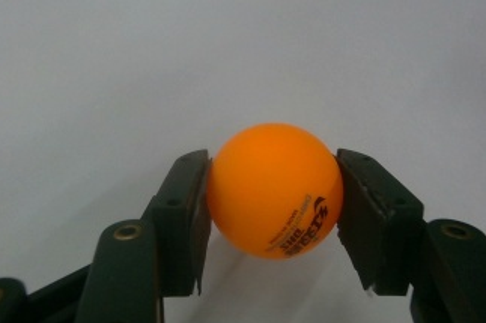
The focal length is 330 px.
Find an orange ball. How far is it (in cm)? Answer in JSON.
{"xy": [274, 181], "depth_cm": 6.9}
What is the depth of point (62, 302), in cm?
6.3
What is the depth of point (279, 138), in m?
0.075
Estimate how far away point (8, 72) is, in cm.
16.3
